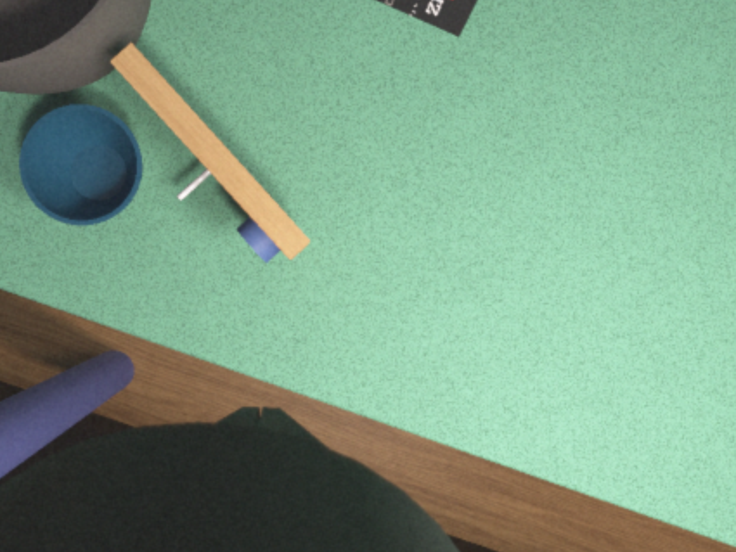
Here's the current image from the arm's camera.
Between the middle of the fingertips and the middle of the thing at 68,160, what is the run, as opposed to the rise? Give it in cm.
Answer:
20.5
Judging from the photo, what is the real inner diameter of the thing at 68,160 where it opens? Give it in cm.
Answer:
9.1
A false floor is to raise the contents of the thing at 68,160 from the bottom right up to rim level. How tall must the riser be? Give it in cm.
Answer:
4.1
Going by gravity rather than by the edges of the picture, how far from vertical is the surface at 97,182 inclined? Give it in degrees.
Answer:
90
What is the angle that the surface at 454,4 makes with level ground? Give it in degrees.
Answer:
40
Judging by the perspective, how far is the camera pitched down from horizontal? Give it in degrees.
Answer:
83
